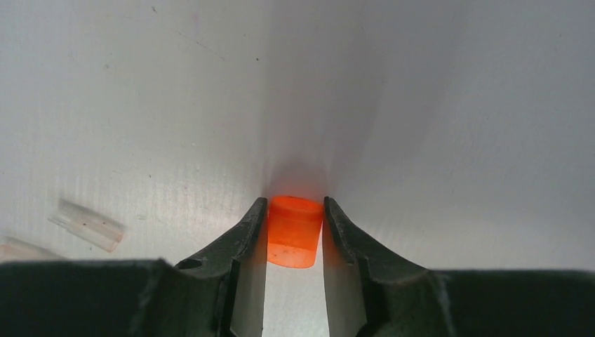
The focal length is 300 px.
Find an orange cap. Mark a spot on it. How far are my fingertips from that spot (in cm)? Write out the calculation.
Where the fingertips would meet: pixel (296, 203), depth: about 14.9 cm
Orange cap: pixel (294, 220), depth: about 13.9 cm
Ahead = object depth - fingertip depth = 13.9 - 14.9 = -1.0 cm
Right of the fingertips: about -0.1 cm
Down from the fingertips: about 0.7 cm
Distance = sqrt(ahead^2 + right^2 + down^2) = sqrt((-1.0)^2 + (-0.1)^2 + 0.7^2) = 1.2 cm
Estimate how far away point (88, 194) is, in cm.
15.0
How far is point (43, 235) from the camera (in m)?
0.157
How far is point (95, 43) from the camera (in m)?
0.129
